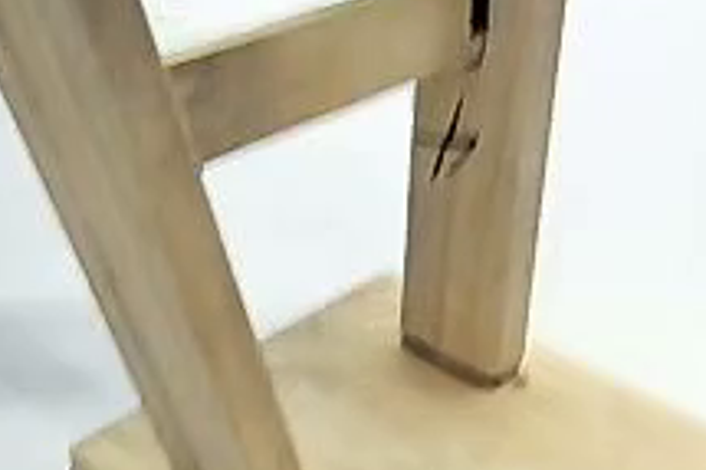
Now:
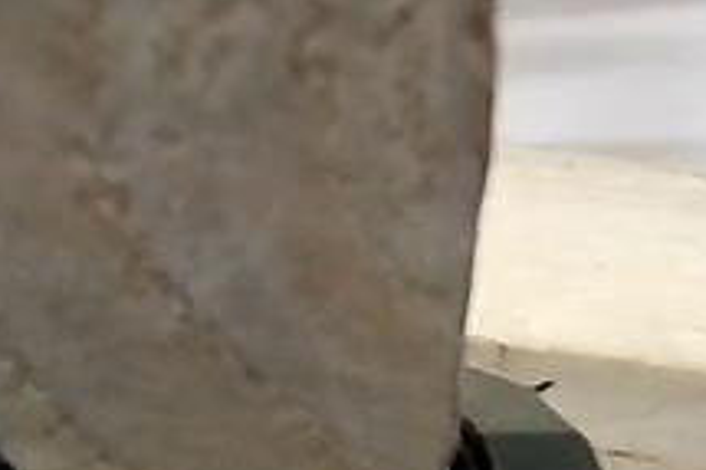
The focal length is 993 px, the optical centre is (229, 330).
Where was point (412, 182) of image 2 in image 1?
moved
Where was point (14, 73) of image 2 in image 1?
moved
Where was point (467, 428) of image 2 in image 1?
on the gripper
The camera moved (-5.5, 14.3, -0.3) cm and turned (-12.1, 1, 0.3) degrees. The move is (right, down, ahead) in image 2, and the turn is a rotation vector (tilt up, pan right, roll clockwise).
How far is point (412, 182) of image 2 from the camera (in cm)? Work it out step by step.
In image 1: it moved, so can't triangulate
Depth by eye ~ 5.5 cm
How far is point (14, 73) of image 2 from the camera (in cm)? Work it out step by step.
In image 1: it moved, so can't triangulate
Depth by eye ~ 5.1 cm
